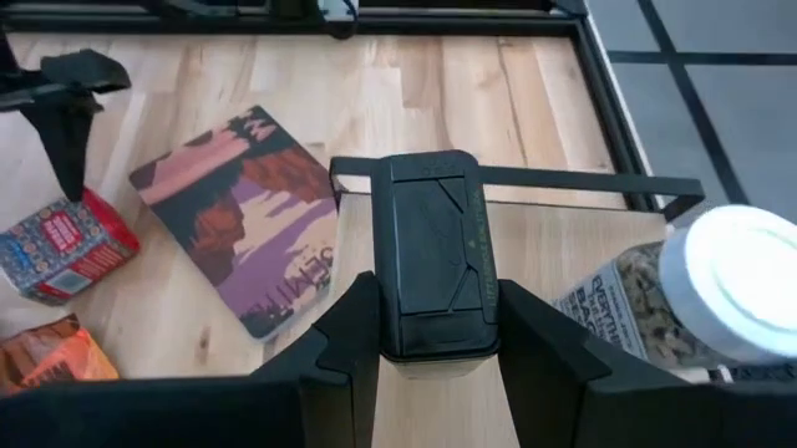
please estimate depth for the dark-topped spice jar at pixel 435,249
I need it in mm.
About 104 millimetres from the camera.
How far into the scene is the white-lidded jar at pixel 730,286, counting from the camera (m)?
The camera is 0.109 metres from the white-lidded jar at pixel 730,286.
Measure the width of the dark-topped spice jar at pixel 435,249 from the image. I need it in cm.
Approximately 3.0 centimetres.
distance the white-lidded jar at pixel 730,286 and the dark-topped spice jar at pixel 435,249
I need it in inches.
My estimate is 3.2 inches.
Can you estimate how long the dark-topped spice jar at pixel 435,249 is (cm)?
5.5 centimetres.
